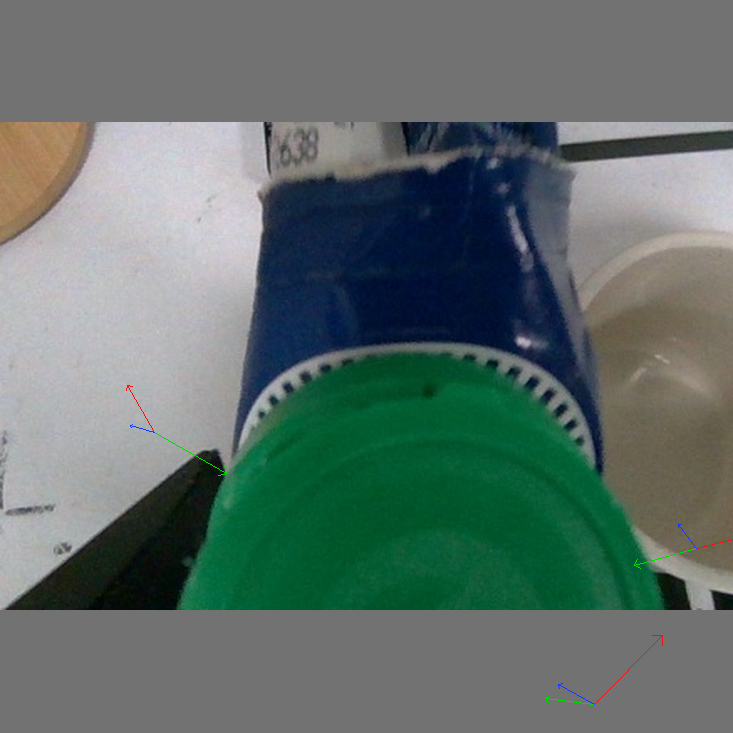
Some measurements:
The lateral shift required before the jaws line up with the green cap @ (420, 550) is 9 mm left.
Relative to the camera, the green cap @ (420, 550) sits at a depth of 55 mm.
